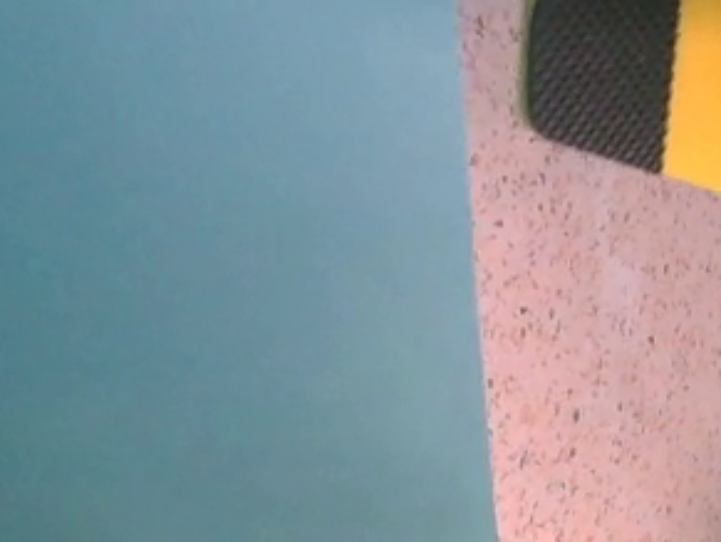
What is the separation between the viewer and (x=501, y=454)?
23.1cm

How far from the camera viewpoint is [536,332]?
240mm

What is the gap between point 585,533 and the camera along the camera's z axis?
0.272 metres

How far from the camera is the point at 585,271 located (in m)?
0.259

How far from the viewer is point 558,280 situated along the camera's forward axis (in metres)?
0.247

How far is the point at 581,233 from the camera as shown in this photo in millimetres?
255

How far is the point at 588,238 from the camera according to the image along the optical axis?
259 millimetres

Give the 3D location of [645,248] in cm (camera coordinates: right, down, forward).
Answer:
(8.6, -0.6, 28.9)

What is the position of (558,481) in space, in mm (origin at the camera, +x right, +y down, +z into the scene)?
(54, 57, 256)

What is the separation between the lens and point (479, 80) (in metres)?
0.213

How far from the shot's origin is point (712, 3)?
107mm
